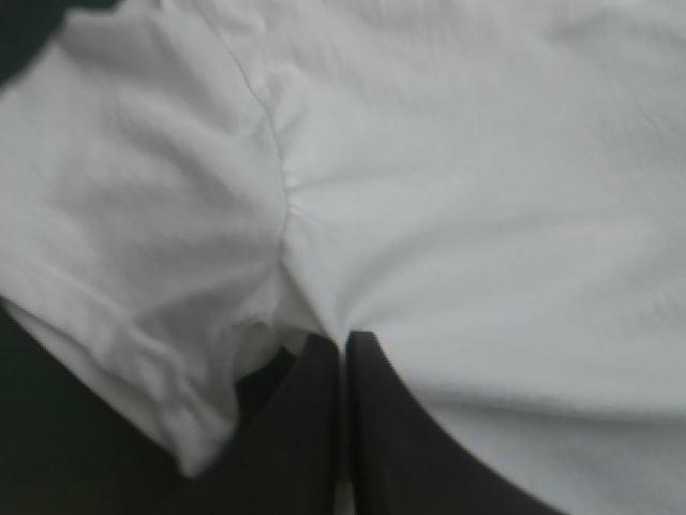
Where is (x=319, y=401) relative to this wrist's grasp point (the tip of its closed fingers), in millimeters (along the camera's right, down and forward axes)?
(-5, -4, -33)

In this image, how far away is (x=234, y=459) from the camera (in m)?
0.071

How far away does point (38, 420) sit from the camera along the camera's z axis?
0.208 meters

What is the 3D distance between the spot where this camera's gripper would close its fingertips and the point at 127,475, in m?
0.134

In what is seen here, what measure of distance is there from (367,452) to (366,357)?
0.095 ft

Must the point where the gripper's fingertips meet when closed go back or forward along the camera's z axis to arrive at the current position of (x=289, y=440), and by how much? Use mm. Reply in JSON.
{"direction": "back", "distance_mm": 45}

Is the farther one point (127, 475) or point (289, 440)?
point (127, 475)

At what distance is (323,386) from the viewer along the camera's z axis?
0.300 ft

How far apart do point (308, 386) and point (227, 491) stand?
0.098 ft

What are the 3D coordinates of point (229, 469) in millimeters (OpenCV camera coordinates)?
(-14, 30, 68)

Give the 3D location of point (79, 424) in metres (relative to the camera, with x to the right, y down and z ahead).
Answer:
(-0.101, 0.075, 0.209)

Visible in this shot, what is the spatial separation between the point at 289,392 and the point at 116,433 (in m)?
0.151

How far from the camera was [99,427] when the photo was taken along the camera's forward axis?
20.9 cm

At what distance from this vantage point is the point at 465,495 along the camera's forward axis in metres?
0.061

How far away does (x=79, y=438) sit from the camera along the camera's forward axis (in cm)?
20.8

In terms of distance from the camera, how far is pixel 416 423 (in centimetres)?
8.0

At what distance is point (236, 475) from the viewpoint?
67 millimetres

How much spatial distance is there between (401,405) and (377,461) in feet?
0.054

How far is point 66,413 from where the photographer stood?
0.209m

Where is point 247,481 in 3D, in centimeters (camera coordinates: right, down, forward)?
(-1.1, 3.1, 6.5)

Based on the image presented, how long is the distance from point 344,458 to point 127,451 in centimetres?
13.3
